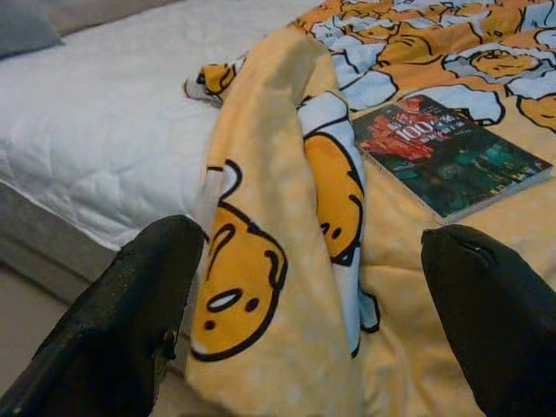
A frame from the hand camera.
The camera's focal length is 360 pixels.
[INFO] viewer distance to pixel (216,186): 389 mm.
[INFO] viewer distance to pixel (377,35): 778 mm.
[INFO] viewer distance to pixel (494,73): 582 mm.
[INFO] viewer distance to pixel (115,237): 531 mm.
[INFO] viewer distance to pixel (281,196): 332 mm.
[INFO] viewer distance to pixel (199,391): 258 mm.
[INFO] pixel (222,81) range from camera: 560 mm.
